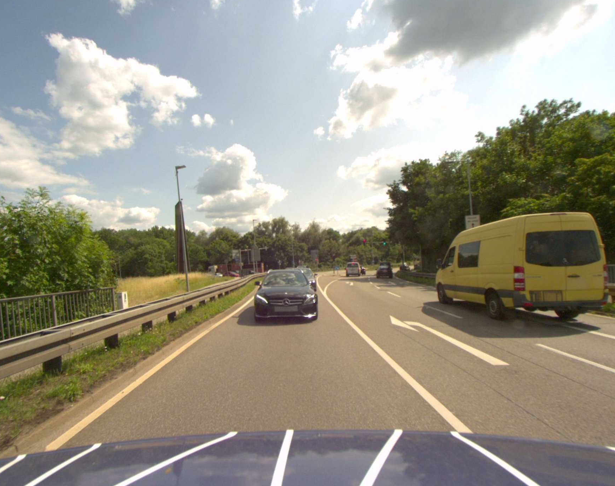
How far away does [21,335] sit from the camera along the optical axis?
21.5 ft

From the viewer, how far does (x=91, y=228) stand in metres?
8.64

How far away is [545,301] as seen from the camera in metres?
6.89

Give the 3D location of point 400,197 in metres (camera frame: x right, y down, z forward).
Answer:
(11.16, -5.24, 40.02)

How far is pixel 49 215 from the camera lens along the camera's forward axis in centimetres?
756

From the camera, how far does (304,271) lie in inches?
840

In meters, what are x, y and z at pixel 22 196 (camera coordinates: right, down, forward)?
(-7.67, -1.22, 8.34)

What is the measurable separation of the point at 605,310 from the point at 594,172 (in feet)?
41.4

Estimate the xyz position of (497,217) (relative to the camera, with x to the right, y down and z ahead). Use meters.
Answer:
(15.61, -1.99, 27.66)

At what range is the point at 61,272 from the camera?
330 inches

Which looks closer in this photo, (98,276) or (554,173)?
(98,276)

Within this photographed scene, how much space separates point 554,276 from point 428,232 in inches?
830

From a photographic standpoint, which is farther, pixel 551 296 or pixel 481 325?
pixel 481 325

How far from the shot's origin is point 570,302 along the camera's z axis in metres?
6.89

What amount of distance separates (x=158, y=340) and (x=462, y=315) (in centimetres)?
903

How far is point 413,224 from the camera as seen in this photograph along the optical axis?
115 feet

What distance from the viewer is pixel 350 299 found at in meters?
15.9

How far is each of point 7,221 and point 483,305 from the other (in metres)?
12.3

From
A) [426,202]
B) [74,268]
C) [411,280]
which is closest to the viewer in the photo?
[74,268]

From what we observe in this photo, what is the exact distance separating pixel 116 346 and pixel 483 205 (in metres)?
26.8

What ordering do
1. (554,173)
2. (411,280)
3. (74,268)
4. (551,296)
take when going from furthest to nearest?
(411,280)
(554,173)
(74,268)
(551,296)

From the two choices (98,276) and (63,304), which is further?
(98,276)

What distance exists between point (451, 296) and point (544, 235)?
15.1 feet
